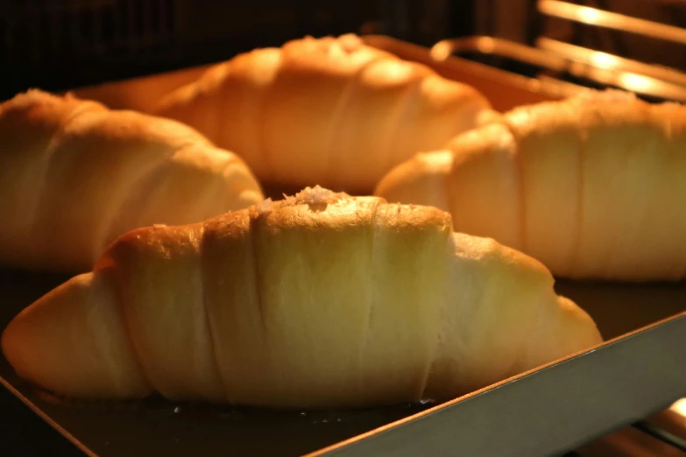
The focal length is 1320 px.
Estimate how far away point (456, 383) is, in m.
0.393
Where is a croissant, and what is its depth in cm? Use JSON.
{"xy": [325, 110], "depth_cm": 50.6}
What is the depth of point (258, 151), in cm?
51.5
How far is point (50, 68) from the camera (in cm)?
50.6
